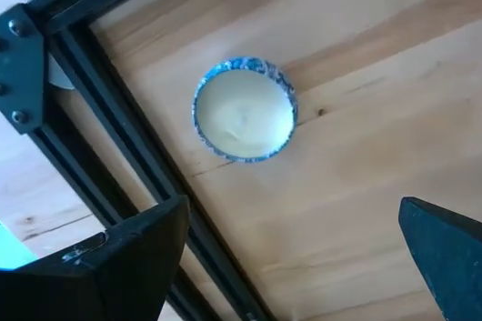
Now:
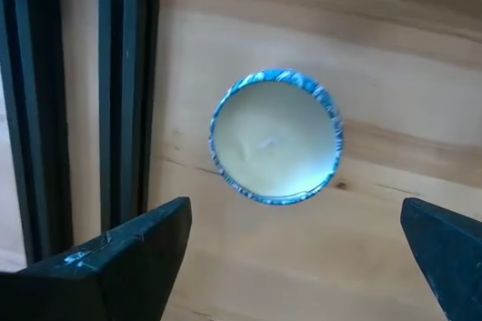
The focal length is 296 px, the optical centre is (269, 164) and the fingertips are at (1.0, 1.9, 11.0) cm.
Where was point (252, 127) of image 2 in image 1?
[226, 116]
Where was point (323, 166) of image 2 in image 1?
[285, 109]
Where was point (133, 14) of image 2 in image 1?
[111, 97]
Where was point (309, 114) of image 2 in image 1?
[251, 81]
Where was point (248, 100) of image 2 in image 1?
[210, 100]
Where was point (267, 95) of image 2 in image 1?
[218, 88]
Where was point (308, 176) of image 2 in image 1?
[282, 122]
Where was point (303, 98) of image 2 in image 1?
[239, 74]
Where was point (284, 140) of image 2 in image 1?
[250, 109]
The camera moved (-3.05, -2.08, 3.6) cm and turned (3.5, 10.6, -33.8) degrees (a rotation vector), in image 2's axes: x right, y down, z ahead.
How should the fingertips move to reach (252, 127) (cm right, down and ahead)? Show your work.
Match in image 1: (226, 116)
Lens distortion: small
With the camera's turn undone = (226, 116) rotated by (-3.5, -10.6, 33.8) degrees = (202, 100)
Disparity in x = 202 - 252 = -50 px
Pixels from centre = 202 - 269 = -67 px
Depth = (focal length · move right - pixels from centre · move ahead) / disparity = (296 · (-3.05) - (-67) · 3.6) / (-50) = (-902.8 - (-241.2)) / (-50) = -661.6 / (-50) = 13.2 cm
Right of the camera = (x - centre x) · depth / focal length = (252 - 269) · 13.2 / 296 = -0.8 cm
Down from the camera = (y - centre y) · depth / focal length = (127 - 164) · 13.2 / 296 = -1.6 cm
Offset = (right, down, depth) - fingertips = (-0.8, -1.6, 13.2) - (1.0, 1.9, 11.0) = (-1.8, -3.5, 2.2) cm
Between the fingers? no
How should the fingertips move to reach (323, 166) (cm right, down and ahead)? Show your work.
Match in image 1: (285, 109)
Lens distortion: small
With the camera's turn undone = (285, 109) rotated by (-3.5, -10.6, 33.8) degrees = (256, 129)
Disparity in x = 256 - 323 = -67 px
Pixels from centre = 256 - 269 = -13 px
Depth = (focal length · move right - pixels from centre · move ahead) / disparity = (296 · (-3.05) - (-13) · 3.6) / (-67) = (-902.8 - (-46.8)) / (-67) = -856 / (-67) = 12.8 cm
Right of the camera = (x - centre x) · depth / focal length = (323 - 269) · 12.8 / 296 = 2.3 cm
Down from the camera = (y - centre y) · depth / focal length = (166 - 164) · 12.8 / 296 = 0.1 cm
Offset = (right, down, depth) - fingertips = (2.3, 0.1, 12.8) - (1.0, 1.9, 11.0) = (1.3, -1.8, 1.8) cm
Between the fingers? no
